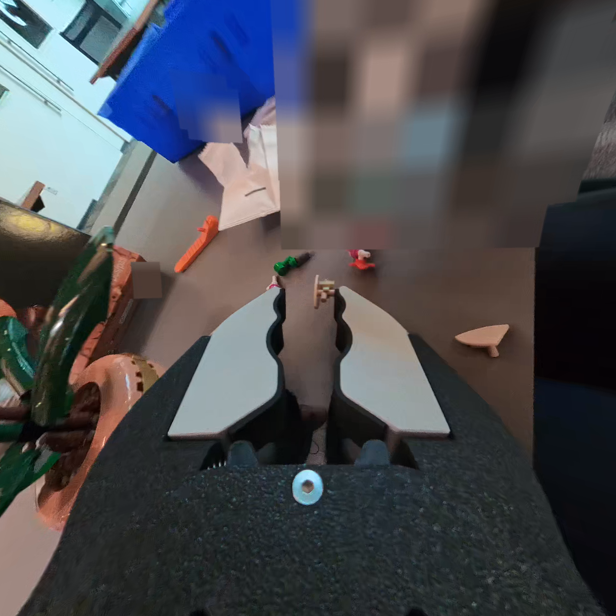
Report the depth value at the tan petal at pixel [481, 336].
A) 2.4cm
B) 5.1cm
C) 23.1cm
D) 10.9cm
D) 10.9cm
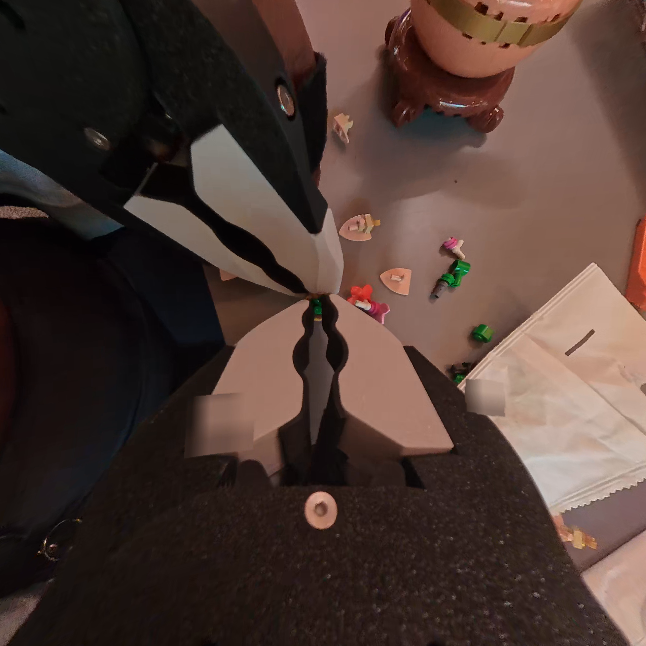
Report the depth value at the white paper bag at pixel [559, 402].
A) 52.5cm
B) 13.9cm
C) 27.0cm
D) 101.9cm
B) 13.9cm
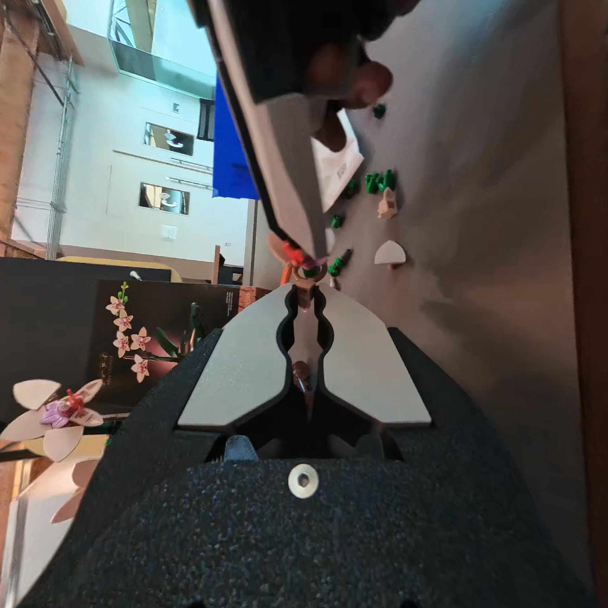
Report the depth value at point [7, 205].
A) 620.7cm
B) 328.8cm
B) 328.8cm
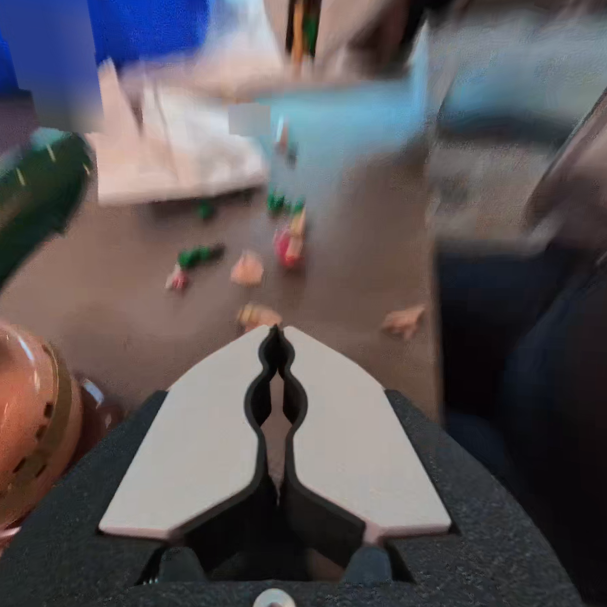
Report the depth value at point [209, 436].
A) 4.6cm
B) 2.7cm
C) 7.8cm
C) 7.8cm
